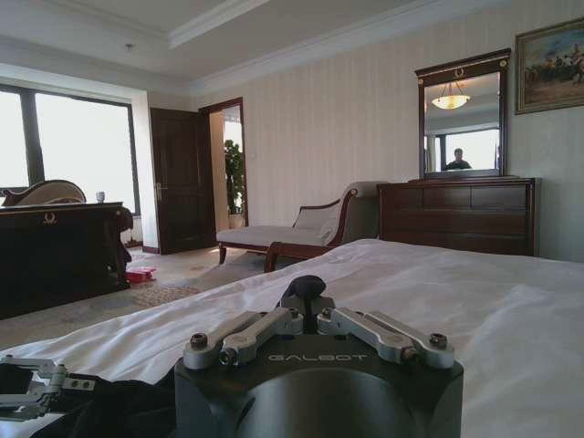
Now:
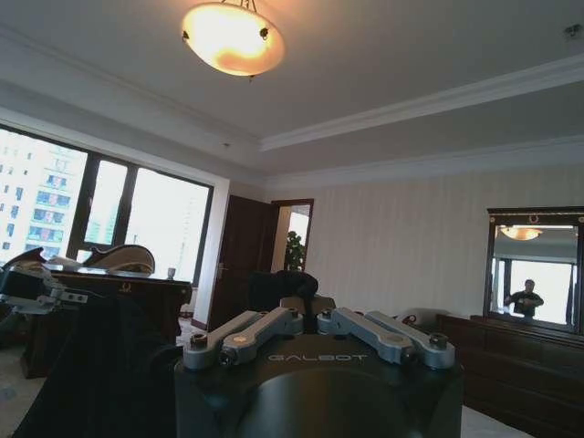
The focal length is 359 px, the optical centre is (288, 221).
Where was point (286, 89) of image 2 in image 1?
out of view
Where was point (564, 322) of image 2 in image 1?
[490, 168]
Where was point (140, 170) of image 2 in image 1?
[37, 96]
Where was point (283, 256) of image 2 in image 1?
[223, 166]
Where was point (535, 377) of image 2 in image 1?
[467, 220]
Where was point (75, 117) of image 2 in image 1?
out of view
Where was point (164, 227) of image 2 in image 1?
[87, 158]
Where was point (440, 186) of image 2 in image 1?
[367, 57]
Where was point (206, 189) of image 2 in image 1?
[124, 108]
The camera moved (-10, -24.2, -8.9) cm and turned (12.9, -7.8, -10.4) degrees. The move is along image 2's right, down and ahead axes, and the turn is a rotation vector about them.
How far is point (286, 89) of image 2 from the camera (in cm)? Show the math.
Match in image 1: out of view, so can't triangulate
Estimated depth ≈ 303.5 cm
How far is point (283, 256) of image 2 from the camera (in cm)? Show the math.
Match in image 1: (223, 166)
Lens distortion: small
With the camera's turn undone = (223, 166) rotated by (-12.9, 7.8, 10.4) degrees = (276, 241)
Disparity in y = 241 − 256 = -15 px
Pixels from centre = 241 − 221 = 20 px
Depth = (focal length × move down − pixels from centre × move ahead) / disparity = (359 × (-24.2) − 20 × (-8.9)) / (-15) = (-8687.8 − (-178)) / (-15) = -8509.8 / (-15) = 567.3 cm
